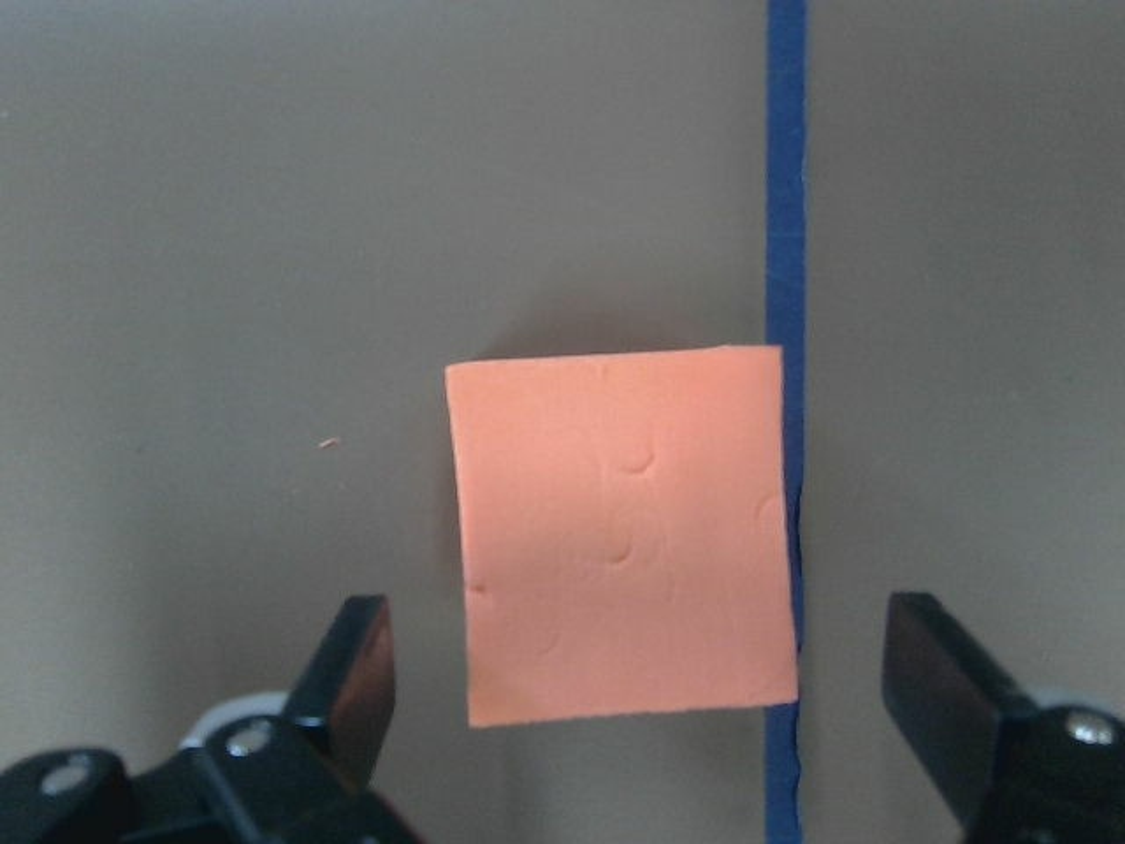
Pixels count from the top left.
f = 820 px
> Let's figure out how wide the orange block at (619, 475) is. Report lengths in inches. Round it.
roughly 2 inches
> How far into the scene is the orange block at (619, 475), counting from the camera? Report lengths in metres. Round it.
0.14 metres or so.
